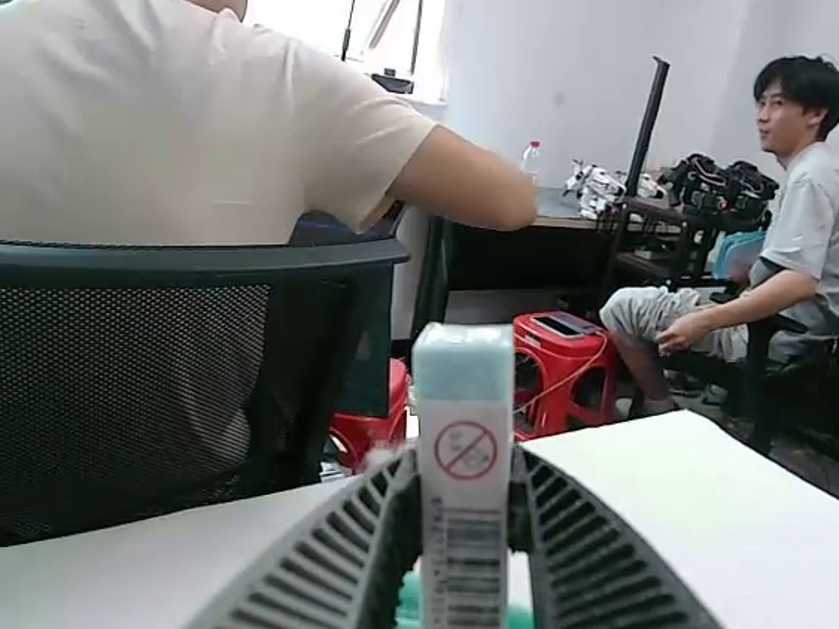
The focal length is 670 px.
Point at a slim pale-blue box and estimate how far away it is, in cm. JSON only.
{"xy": [464, 407], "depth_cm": 11.6}
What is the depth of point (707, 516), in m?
0.548
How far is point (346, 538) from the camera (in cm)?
10.0
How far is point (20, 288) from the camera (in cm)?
41.3
